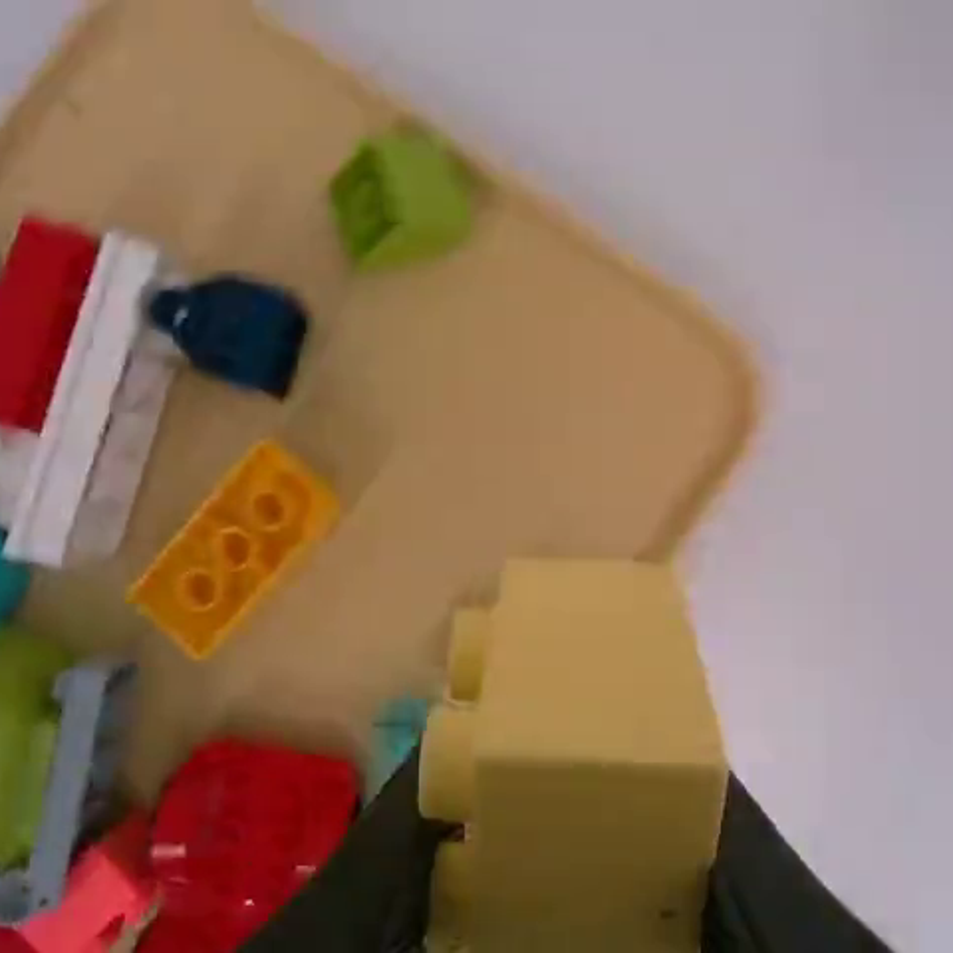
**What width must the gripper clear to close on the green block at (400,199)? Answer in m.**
0.049 m wide.

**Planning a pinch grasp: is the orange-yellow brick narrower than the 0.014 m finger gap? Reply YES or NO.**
NO.

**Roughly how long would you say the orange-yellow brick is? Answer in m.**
around 0.067 m

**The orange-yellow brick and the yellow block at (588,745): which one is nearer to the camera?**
The yellow block is closer.

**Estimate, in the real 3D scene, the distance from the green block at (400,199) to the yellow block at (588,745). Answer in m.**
Around 0.208 m.

